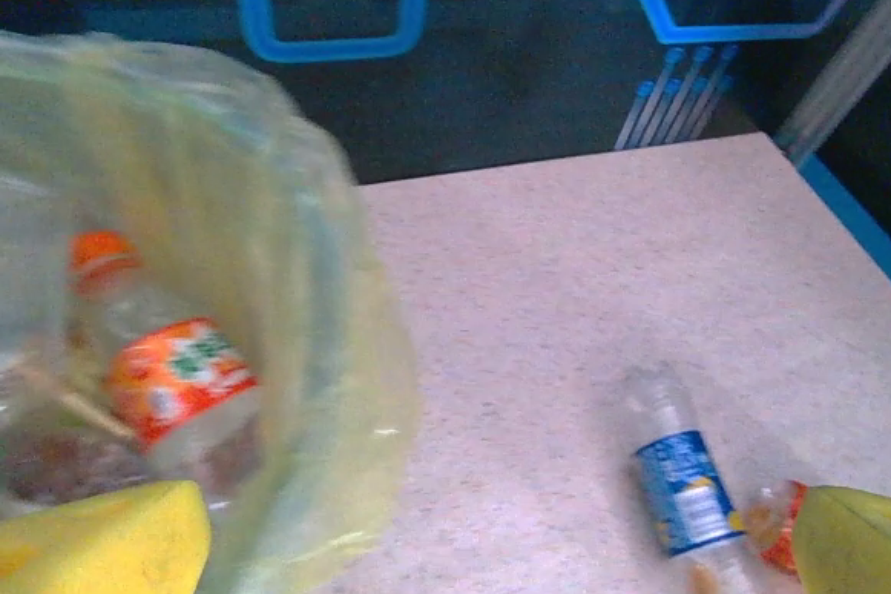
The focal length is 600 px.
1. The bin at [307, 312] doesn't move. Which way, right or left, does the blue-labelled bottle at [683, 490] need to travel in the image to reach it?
left
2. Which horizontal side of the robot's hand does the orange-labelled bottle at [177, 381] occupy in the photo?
left
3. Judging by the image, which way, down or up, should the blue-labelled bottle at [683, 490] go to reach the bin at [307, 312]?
up
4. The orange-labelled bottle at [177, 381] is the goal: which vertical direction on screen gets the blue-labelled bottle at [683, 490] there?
up
